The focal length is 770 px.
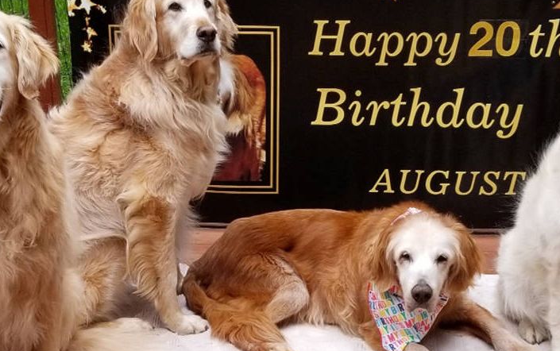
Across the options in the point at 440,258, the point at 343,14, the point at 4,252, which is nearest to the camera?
the point at 4,252

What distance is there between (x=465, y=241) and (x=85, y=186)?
1.32m

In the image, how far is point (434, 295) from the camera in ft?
8.21

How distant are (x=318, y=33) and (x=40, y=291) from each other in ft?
5.92

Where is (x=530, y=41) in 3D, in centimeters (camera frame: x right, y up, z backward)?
(112, 60, -346)

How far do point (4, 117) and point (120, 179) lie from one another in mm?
689

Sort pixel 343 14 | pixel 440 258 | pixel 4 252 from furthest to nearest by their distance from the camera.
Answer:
pixel 343 14
pixel 440 258
pixel 4 252

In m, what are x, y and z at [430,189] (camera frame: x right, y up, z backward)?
(0.72, -0.07, -3.70)

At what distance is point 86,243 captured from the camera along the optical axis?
2.72 m

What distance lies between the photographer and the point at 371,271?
2.67 meters

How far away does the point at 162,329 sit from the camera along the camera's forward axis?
9.44 ft

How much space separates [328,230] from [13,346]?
1240 millimetres

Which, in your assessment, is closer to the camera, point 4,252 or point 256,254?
point 4,252

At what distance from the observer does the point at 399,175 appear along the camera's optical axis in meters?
3.67

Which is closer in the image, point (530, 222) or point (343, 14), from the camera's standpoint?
point (530, 222)

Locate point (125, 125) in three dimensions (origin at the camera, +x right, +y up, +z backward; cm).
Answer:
(-55, 18, -270)

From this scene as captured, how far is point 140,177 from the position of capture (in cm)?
267

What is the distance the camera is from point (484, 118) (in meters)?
3.57

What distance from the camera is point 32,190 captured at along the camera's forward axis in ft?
7.02

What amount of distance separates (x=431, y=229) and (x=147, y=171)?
0.99 meters

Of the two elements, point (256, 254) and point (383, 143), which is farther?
point (383, 143)

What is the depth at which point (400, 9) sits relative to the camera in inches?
135

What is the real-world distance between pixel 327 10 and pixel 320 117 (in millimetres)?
495
